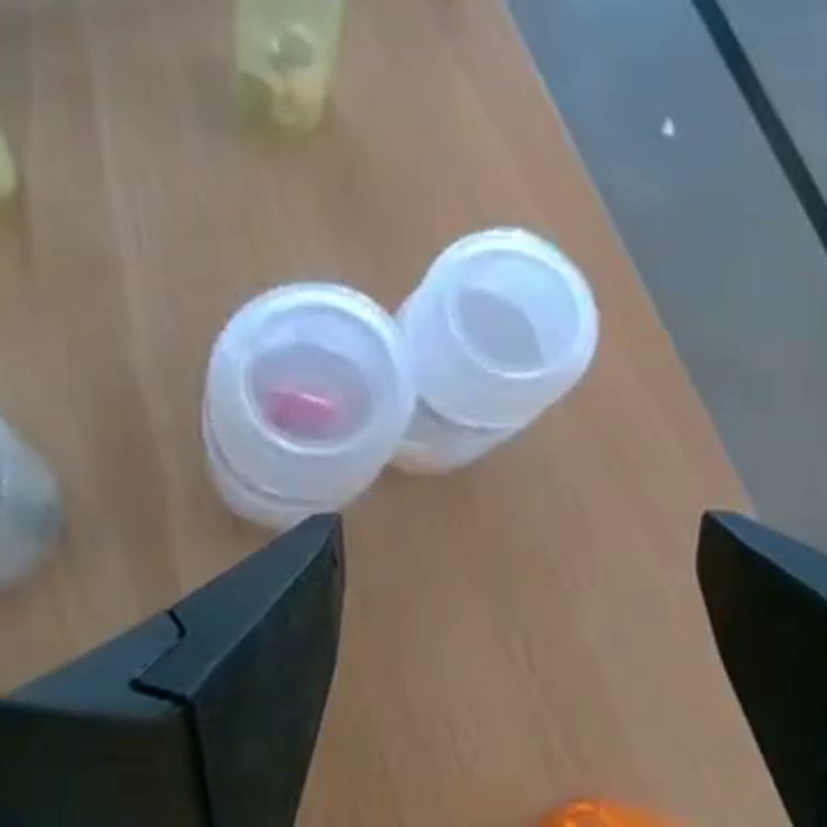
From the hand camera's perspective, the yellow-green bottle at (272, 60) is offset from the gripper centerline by 7.1 centimetres up.
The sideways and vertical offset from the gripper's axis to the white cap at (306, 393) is 3.4 centimetres to the left and 1.8 centimetres up.
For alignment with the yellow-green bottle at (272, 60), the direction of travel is left.
